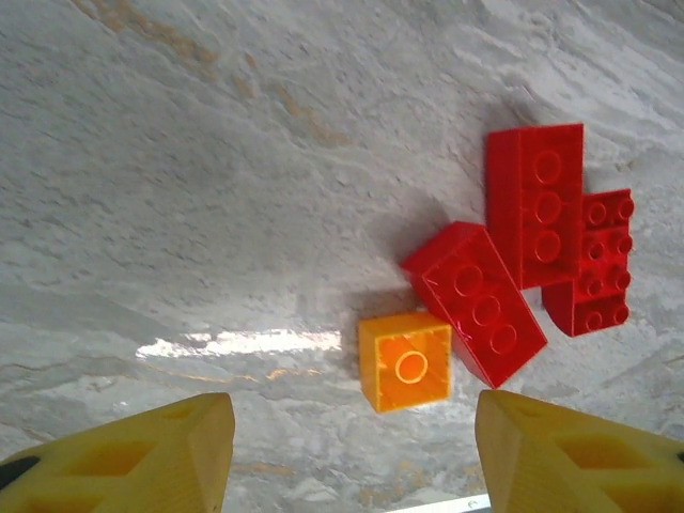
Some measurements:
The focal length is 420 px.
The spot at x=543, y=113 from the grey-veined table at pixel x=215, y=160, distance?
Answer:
Approximately 14.1 centimetres
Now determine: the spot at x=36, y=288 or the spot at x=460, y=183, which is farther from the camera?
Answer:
The spot at x=460, y=183
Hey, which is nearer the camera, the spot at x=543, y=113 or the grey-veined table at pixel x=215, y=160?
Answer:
The grey-veined table at pixel x=215, y=160
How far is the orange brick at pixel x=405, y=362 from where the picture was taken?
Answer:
Approximately 16.4 centimetres
